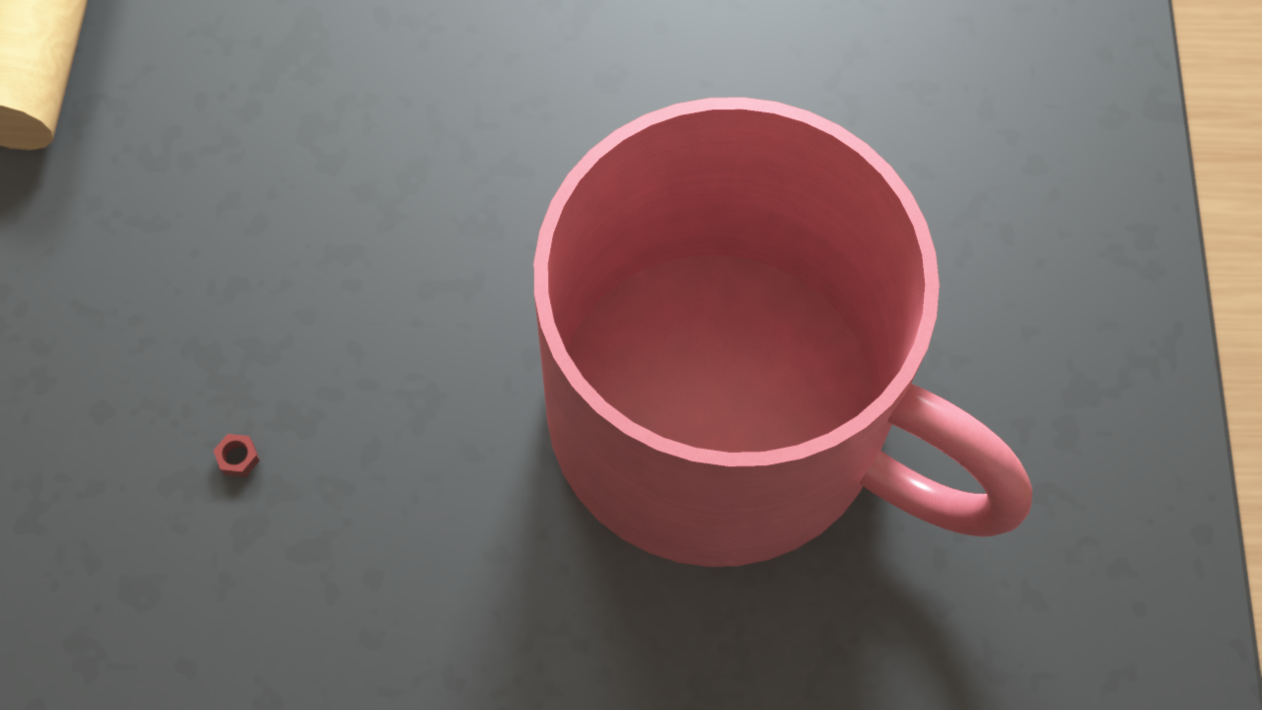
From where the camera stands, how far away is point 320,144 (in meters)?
0.469

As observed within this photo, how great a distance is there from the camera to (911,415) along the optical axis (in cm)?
36.6

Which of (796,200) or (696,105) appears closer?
(696,105)

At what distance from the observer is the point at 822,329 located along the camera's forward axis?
44.5 cm

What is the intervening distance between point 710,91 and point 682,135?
91 mm

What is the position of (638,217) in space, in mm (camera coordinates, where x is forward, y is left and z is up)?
(420, -2, 34)

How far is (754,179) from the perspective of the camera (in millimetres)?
412

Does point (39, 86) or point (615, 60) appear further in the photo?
point (615, 60)

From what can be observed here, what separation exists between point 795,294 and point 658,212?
0.162 ft

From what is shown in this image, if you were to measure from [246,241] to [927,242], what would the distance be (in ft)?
0.626

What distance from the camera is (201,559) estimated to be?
42.4cm

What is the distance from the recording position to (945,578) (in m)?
0.424

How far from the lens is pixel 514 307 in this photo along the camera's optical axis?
1.479ft

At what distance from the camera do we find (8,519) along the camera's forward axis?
1.402 ft

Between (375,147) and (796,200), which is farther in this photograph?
(375,147)

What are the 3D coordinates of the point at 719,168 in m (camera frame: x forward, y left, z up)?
(0.407, -0.021, 0.045)

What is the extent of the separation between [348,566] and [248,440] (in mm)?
42

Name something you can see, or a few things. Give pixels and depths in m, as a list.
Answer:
- mug (746, 337): 0.444 m
